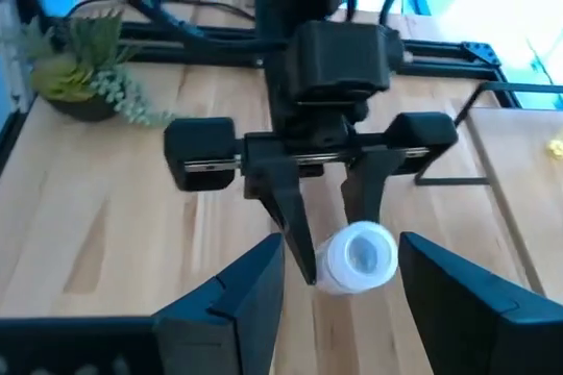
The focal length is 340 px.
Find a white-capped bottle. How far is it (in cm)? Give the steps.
Pixel: (358, 254)
Edge pixels: (357, 222), (357, 293)
Span in pixels = 293 − 222 = 71 px
Real span ≈ 3.4 cm
Depth = focal length × real span ÷ span in pixels = 340 × 3.4 ÷ 71 = 16.3 cm
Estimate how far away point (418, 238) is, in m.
0.100
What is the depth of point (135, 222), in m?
0.390
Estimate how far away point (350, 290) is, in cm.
16.5
